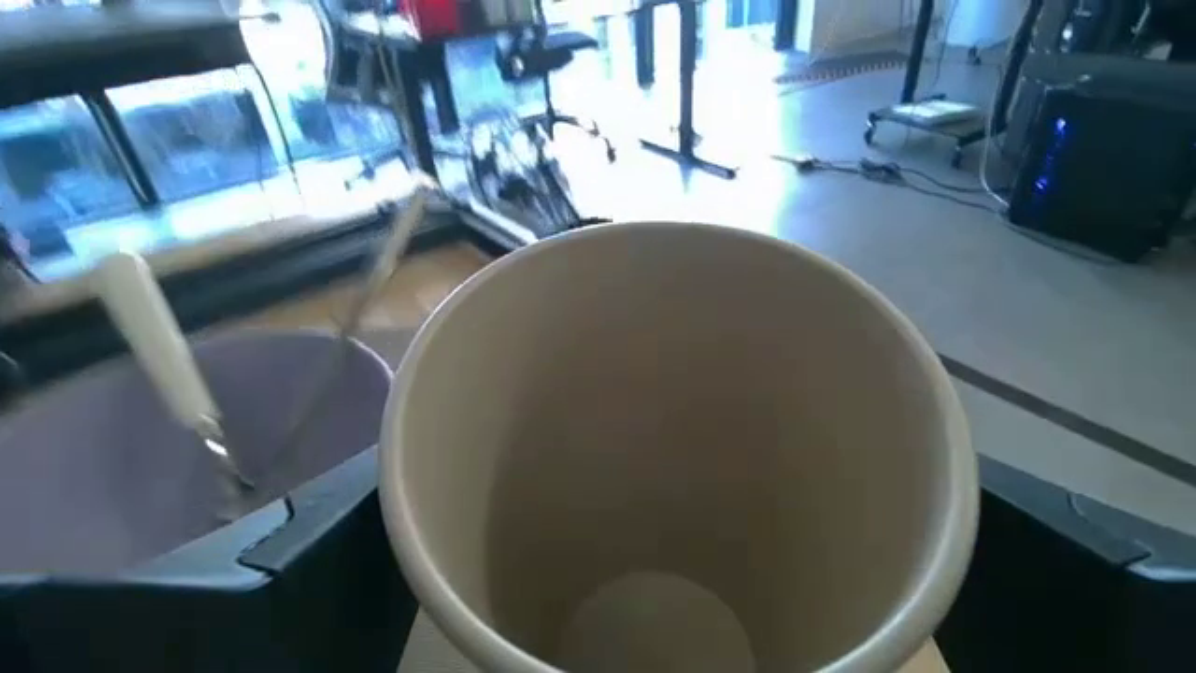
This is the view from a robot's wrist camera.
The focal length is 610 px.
* **max dimension of the pale handle (centimetres):** 8.2
* **depth reading for the pale handle (centimetres):** 24.4
